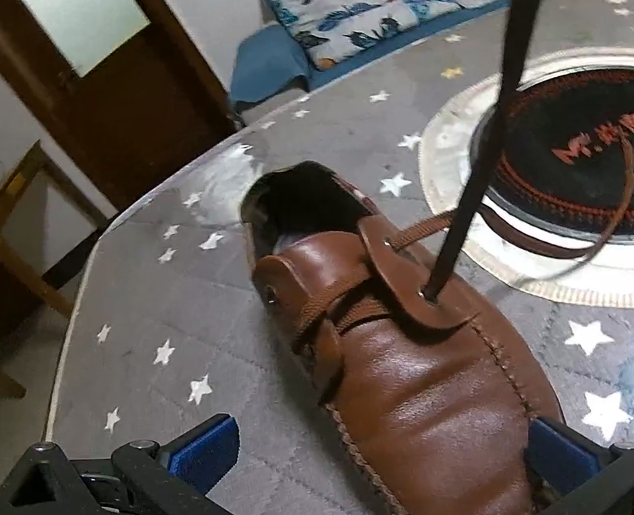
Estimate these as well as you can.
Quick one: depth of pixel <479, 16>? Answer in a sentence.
In camera coordinates, pixel <479, 16> has a depth of 137.6 cm.
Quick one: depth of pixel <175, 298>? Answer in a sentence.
In camera coordinates, pixel <175, 298> has a depth of 40.5 cm.
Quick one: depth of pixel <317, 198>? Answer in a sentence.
In camera coordinates, pixel <317, 198> has a depth of 27.8 cm.
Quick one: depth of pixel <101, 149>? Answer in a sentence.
In camera coordinates, pixel <101, 149> has a depth of 219.1 cm.
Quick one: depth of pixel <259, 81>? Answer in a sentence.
In camera coordinates, pixel <259, 81> has a depth of 126.0 cm.
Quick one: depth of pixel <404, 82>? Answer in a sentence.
In camera coordinates, pixel <404, 82> has a depth of 47.4 cm.
